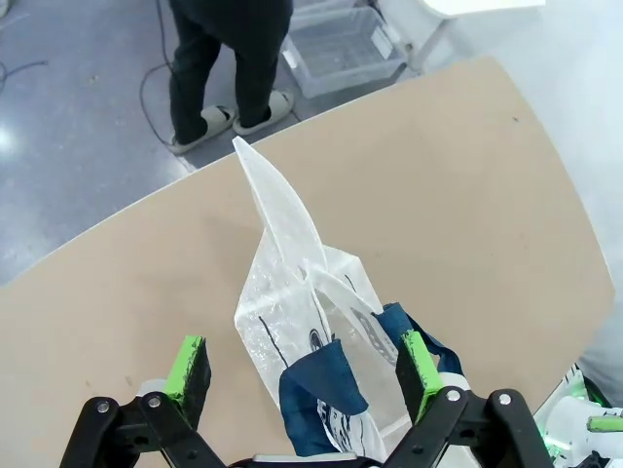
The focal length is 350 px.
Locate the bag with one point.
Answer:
(293, 283)

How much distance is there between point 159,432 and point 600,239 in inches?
63.96

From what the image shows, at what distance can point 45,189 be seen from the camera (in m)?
1.152

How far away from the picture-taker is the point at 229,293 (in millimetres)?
406

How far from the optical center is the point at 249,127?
132.3cm

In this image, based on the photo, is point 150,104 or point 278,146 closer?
point 278,146

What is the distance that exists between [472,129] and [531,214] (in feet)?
0.580

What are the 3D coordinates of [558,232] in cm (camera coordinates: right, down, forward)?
(44.8, -1.1, 53.4)

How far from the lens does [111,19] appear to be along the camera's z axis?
4.397ft

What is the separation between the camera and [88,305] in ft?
1.200

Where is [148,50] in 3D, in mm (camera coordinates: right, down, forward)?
(-755, -868, 1350)

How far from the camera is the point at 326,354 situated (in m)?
0.175

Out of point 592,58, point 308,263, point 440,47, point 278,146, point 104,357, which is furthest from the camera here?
point 440,47

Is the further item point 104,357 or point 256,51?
point 256,51

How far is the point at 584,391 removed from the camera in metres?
0.651

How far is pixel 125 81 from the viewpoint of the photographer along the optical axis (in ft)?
4.268

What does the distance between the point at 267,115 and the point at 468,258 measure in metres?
1.053

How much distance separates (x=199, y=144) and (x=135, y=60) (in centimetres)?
56.3
